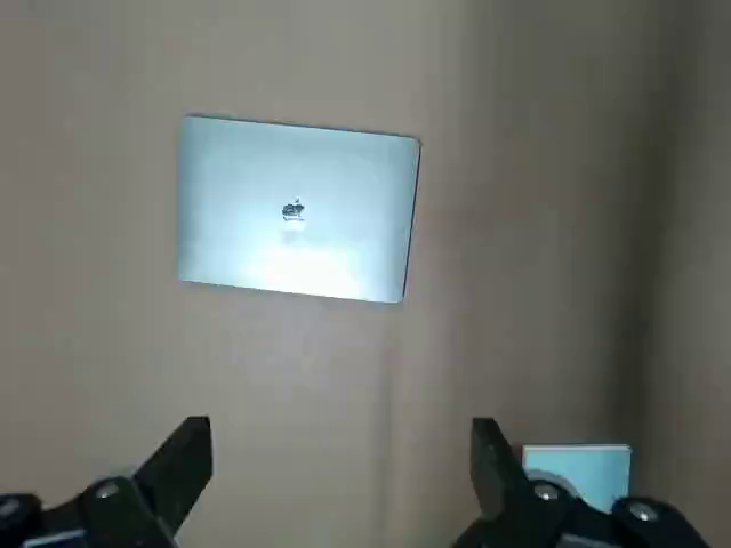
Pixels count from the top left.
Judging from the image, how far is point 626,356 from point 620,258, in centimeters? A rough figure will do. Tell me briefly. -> About 13 centimetres.
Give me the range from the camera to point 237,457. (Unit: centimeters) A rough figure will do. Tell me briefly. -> 63 centimetres from the camera.
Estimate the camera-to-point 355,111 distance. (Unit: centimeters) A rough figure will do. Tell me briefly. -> 55 centimetres.
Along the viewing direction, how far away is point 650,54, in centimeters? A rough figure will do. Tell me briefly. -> Depth: 53 centimetres.
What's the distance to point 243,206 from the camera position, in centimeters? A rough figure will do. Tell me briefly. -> Estimated at 58 centimetres.
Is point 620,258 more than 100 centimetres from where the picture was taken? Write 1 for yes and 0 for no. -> 0
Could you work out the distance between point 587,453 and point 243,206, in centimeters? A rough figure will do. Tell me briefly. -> Best guess: 57 centimetres.
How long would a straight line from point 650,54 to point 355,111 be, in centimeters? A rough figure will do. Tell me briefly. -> Straight line: 37 centimetres.
